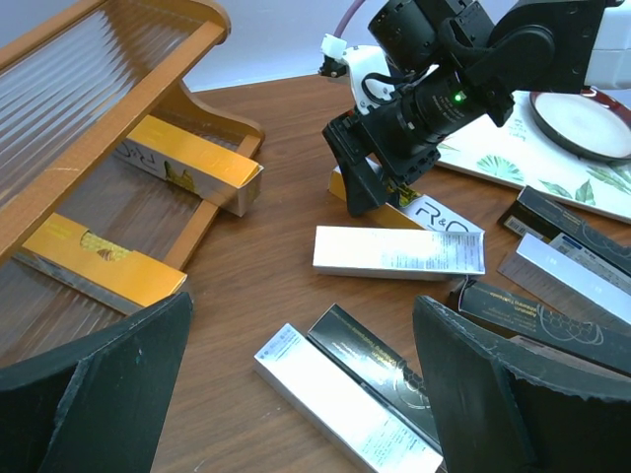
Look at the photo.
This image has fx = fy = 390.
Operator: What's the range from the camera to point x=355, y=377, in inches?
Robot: About 13 in
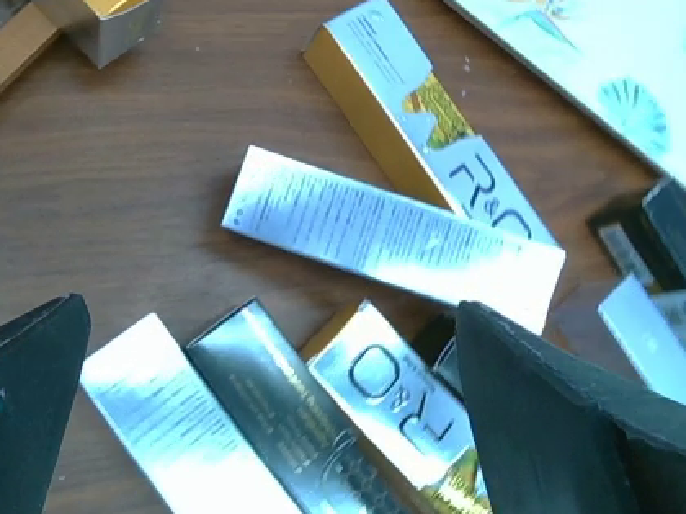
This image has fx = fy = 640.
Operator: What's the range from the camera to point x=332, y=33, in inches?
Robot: About 14 in
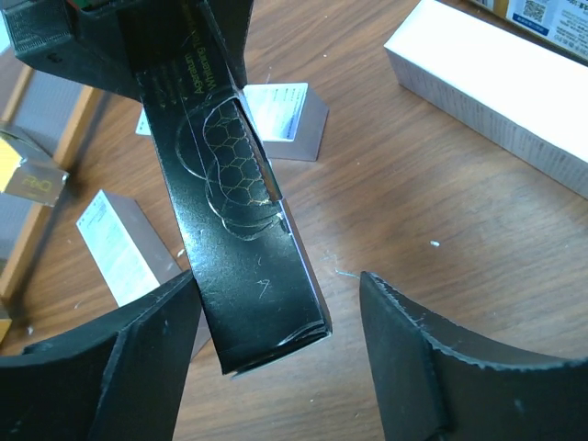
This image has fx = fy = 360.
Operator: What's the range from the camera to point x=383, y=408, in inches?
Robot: About 4 in
